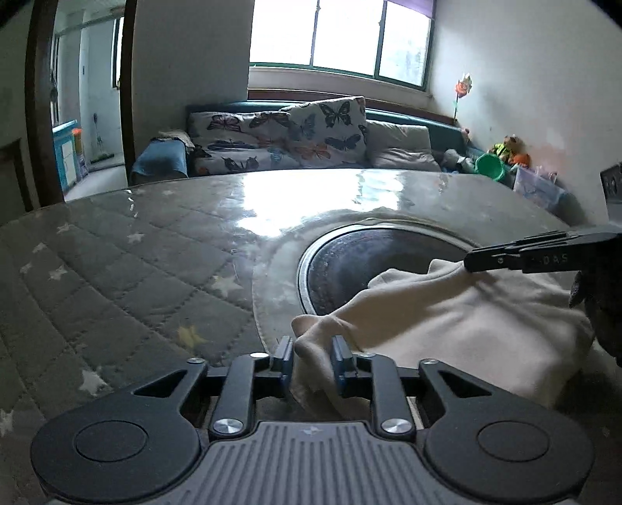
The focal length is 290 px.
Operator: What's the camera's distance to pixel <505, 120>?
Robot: 69.7 inches.
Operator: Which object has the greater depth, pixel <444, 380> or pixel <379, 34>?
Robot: Pixel <379, 34>.
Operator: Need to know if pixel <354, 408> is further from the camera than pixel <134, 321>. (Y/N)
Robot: N.
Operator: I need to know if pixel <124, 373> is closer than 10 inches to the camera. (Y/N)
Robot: Y.
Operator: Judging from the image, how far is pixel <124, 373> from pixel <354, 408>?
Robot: 5.9 inches.
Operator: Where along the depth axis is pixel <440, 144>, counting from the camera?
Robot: 80.3 inches.
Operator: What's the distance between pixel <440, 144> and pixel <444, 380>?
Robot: 96.6 inches.
